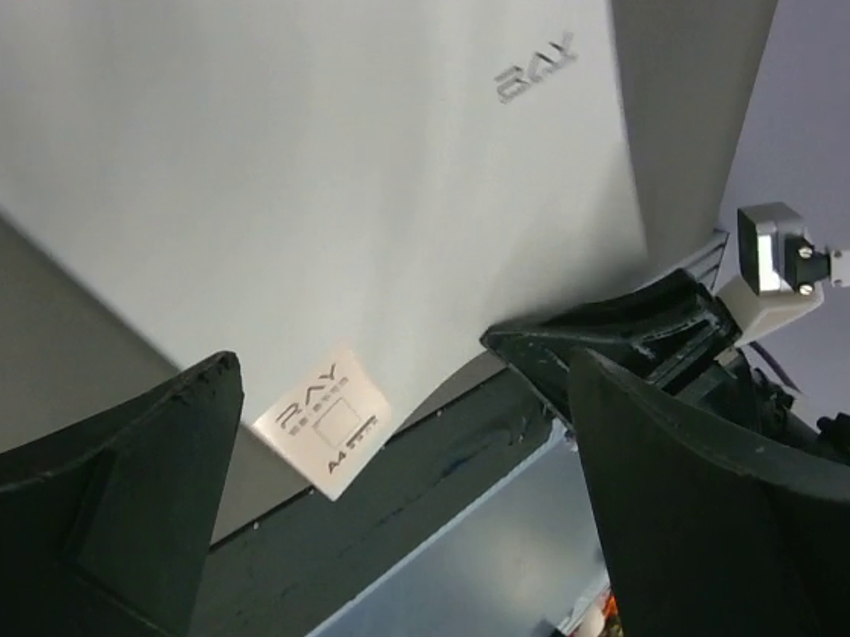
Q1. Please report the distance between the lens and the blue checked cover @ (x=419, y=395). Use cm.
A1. Can't see any blue checked cover.

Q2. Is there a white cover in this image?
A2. Yes.

